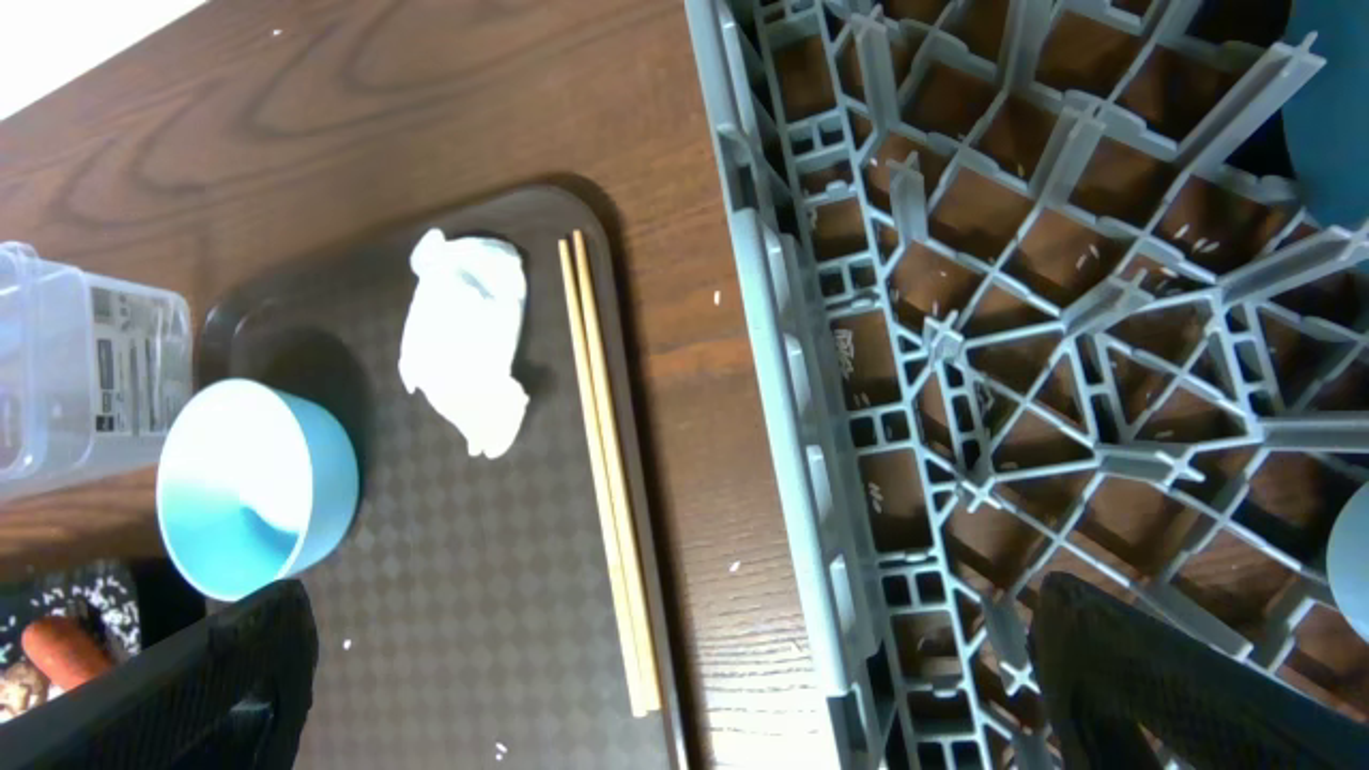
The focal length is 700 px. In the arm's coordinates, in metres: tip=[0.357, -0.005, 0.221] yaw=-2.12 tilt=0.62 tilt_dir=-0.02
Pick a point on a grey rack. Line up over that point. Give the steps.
Grey rack: at (914, 717)
Where the gripper would land: (828, 530)
Error right in the image ≈ 0.022 m
Error up in the image ≈ -0.084 m
Image right, in the arm's axes = (cos(yaw), sin(yaw)) = (cos(-2.12), sin(-2.12)) = (-0.522, -0.853)
Image up, in the arm's axes = (-sin(yaw), cos(yaw)) = (0.853, -0.522)
Move = error right * image right + error up * image up = 0.022 * (-0.522, -0.853) + (-0.084) * (0.853, -0.522) = (-0.083, 0.025) m
Goal = tip + move = (0.357, -0.005) + (-0.083, 0.025) = (0.274, 0.020) m
Distance to move = sqrt((-0.083)^2 + 0.025^2) = 0.087 m
Lined up to begin with (within 0.02 m)? 0.087 >= 0.02, so no
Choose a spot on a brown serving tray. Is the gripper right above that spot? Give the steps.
Brown serving tray: at (458, 591)
Where the gripper would land: (828, 530)
Error right in the image ≈ -0.212 m
Error up in the image ≈ -0.051 m
Image right, in the arm's axes = (cos(yaw), sin(yaw)) = (cos(-2.12), sin(-2.12)) = (-0.522, -0.853)
Image up, in the arm's axes = (-sin(yaw), cos(yaw)) = (0.853, -0.522)
Move = error right * image right + error up * image up = -0.212 * (-0.522, -0.853) + (-0.051) * (0.853, -0.522) = (0.067, 0.207) m
Goal = tip + move = (0.357, -0.005) + (0.067, 0.207) = (0.424, 0.202) m
Distance to move = sqrt(0.067^2 + 0.207^2) = 0.218 m
Lined up (within 0.02 m)? 0.218 >= 0.02, so no
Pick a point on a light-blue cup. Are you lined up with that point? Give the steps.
Light-blue cup: at (259, 482)
Where the gripper would land: (828, 530)
Error right in the image ≈ -0.358 m
Error up in the image ≈ 0.005 m
Image right, in the arm's axes = (cos(yaw), sin(yaw)) = (cos(-2.12), sin(-2.12)) = (-0.522, -0.853)
Image up, in the arm's axes = (-sin(yaw), cos(yaw)) = (0.853, -0.522)
Move = error right * image right + error up * image up = -0.358 * (-0.522, -0.853) + 0.005 * (0.853, -0.522) = (0.191, 0.303) m
Goal = tip + move = (0.357, -0.005) + (0.191, 0.303) = (0.548, 0.298) m
Distance to move = sqrt(0.191^2 + 0.303^2) = 0.358 m
Lined up (within 0.02 m)? 0.358 >= 0.02, so no
